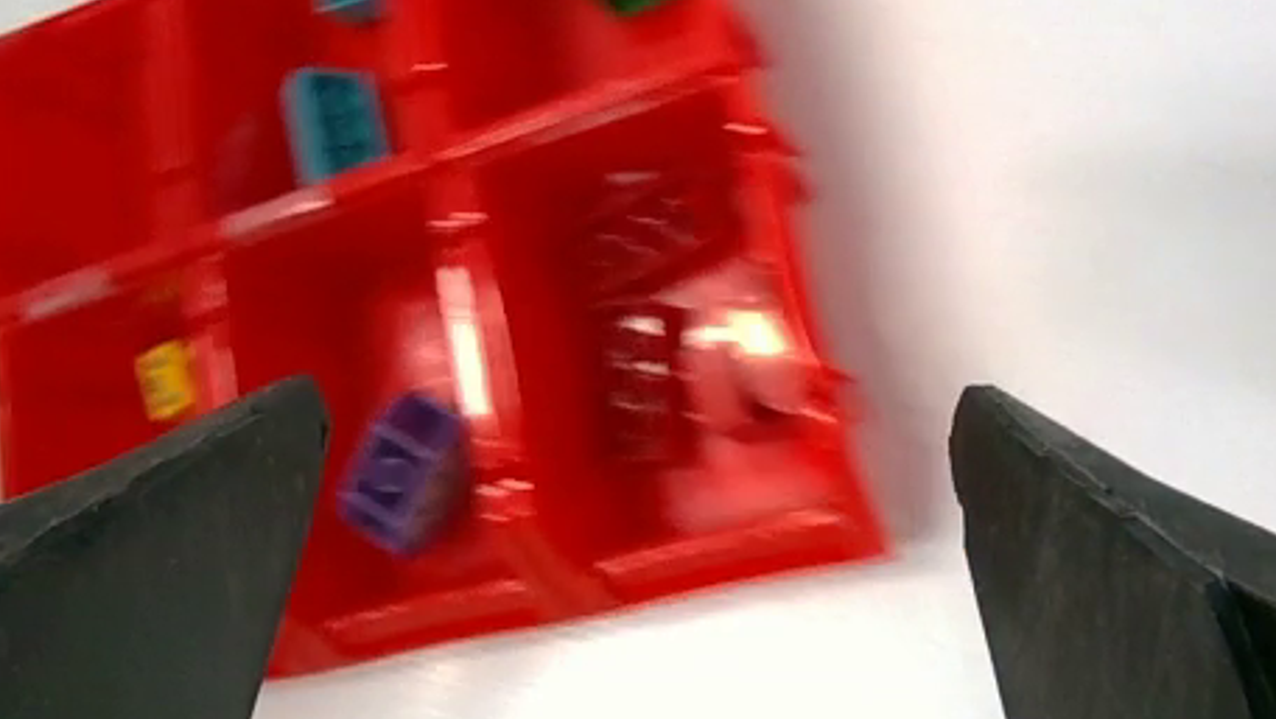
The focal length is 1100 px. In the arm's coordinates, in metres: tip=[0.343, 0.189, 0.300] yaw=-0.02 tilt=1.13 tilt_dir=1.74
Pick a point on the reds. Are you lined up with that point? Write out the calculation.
Reds: at (644, 342)
Spot straight below the gripper: (941, 478)
Gap right in the picture ≈ -0.110 m
Gap up in the picture ≈ 0.054 m
Picture right, in the arm's axes = (cos(yaw), sin(yaw)) = (cos(-0.02), sin(-0.02)) = (1.000, -0.020)
Picture up, in the arm's axes = (-sin(yaw), cos(yaw)) = (0.020, 1.000)
Move = gap right × picture right + gap up × picture up = -0.110 × (1.000, -0.020) + 0.054 × (0.020, 1.000) = (-0.109, 0.056) m
Goal = tip + move = (0.343, 0.189) + (-0.109, 0.056) = (0.234, 0.245) m
Distance to move = √((-0.109)² + 0.056²) = 0.123 m
Lined up (within 0.02 m)? 0.123 ≥ 0.02, so no
